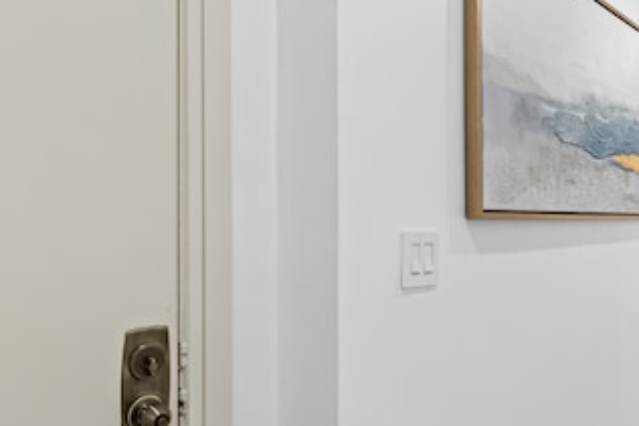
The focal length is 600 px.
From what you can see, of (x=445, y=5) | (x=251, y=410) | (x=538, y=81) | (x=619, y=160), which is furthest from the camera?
(x=619, y=160)

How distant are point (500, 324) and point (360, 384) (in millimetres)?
514

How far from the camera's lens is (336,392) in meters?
1.06

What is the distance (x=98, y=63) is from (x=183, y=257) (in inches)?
12.5

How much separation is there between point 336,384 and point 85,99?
61cm

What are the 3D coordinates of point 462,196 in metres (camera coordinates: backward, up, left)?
(-1.34, 0.04, -0.33)

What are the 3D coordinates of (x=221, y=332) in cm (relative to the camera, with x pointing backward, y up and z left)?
(-105, -20, 16)

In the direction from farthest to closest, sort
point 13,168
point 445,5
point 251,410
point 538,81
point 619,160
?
point 619,160 > point 538,81 > point 445,5 > point 251,410 > point 13,168

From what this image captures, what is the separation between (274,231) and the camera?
1.15 m

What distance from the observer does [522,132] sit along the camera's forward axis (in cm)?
148

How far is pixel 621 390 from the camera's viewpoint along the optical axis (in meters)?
2.00

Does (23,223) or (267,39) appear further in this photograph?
(267,39)

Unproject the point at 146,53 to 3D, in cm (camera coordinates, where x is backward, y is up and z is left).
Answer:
(-99, 25, 26)

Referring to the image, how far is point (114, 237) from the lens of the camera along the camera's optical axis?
0.95 m

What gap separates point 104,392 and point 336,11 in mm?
728

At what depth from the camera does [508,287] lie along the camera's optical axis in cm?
148

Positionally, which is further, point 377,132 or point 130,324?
point 377,132

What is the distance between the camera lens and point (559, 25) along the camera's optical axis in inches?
64.0

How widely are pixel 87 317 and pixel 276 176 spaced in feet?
1.35

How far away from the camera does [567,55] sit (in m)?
1.66

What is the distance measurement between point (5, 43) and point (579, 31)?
1.51m

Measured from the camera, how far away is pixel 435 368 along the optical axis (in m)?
1.26

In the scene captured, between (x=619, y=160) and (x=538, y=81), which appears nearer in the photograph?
(x=538, y=81)
